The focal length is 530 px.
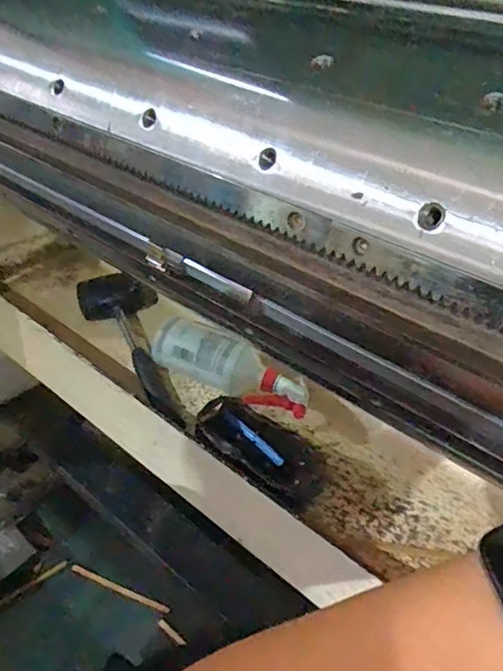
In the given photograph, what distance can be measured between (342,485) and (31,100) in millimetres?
694

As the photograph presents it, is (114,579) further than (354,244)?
Yes

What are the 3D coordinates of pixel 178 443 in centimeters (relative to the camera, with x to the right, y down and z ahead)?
(-8.3, 12.4, 60.8)

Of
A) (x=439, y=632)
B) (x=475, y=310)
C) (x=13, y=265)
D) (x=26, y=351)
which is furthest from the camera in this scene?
(x=26, y=351)

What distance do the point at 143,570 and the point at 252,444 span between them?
1.582 ft

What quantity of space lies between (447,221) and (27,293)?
0.71 m

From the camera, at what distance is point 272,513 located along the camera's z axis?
24.78 inches

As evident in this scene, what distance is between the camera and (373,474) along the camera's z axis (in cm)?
61.0

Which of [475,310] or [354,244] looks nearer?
[475,310]

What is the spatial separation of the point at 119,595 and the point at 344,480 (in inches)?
20.81

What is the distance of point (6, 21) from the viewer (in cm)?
68.8

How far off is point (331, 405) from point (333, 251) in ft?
1.34

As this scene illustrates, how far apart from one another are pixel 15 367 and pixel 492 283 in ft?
2.89

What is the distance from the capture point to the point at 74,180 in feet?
3.00

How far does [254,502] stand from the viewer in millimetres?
630

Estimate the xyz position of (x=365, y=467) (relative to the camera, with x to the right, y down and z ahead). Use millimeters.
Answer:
(131, 153, 615)

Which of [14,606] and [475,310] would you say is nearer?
[475,310]

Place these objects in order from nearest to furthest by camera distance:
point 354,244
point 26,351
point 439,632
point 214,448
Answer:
point 439,632
point 354,244
point 214,448
point 26,351

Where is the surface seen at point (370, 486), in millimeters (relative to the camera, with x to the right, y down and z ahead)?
(132, 169, 595)

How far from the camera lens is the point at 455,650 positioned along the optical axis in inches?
7.43

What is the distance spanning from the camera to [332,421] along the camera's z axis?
0.66 m

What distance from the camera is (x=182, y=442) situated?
0.61 m

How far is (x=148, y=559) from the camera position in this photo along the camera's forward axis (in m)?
0.92
